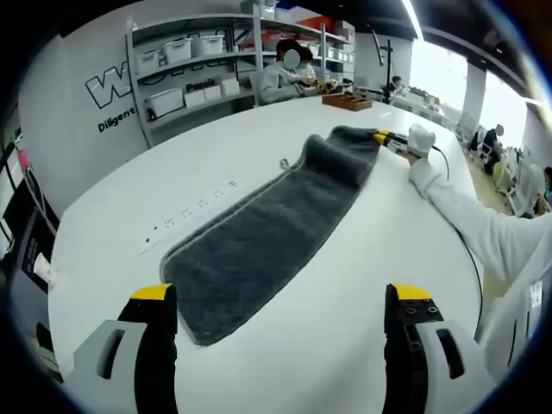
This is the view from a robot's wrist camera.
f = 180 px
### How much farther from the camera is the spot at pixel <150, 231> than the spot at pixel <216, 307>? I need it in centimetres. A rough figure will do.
11

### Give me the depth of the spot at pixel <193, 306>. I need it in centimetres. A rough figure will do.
20

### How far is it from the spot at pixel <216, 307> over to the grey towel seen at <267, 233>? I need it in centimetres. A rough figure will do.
14

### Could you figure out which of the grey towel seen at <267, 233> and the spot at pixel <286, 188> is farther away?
spot at pixel <286, 188>

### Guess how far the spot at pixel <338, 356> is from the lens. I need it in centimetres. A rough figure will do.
15

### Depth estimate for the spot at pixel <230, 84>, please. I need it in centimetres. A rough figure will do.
194

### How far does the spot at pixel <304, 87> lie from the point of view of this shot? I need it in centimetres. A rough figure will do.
118

